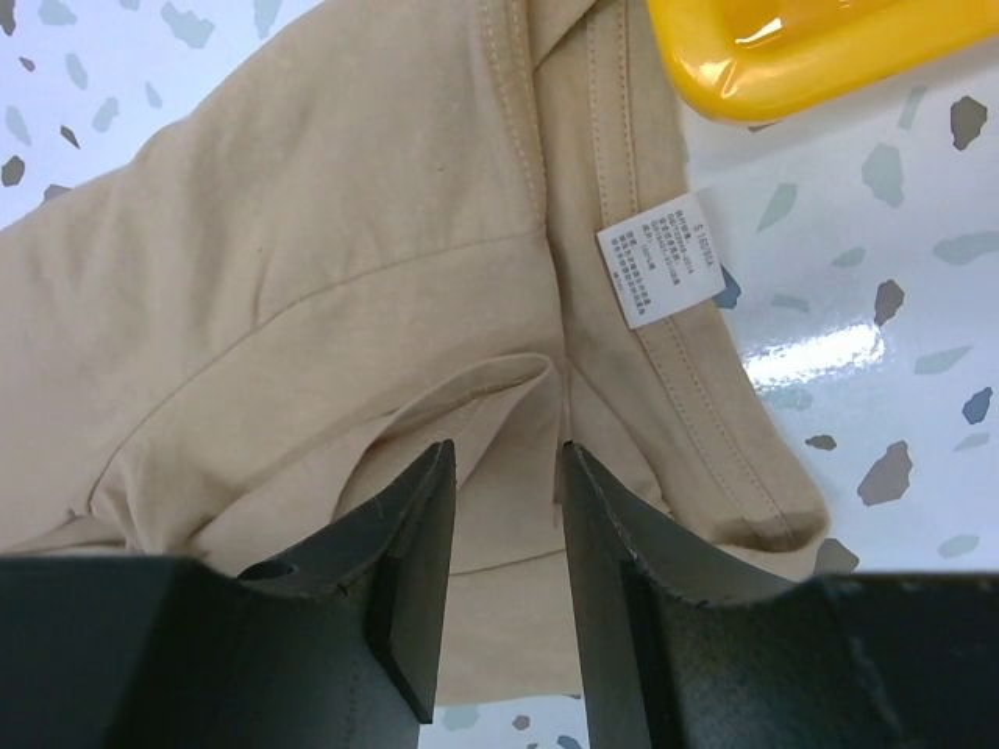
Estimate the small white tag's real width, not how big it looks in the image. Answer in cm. 3
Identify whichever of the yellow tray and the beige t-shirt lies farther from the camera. beige t-shirt
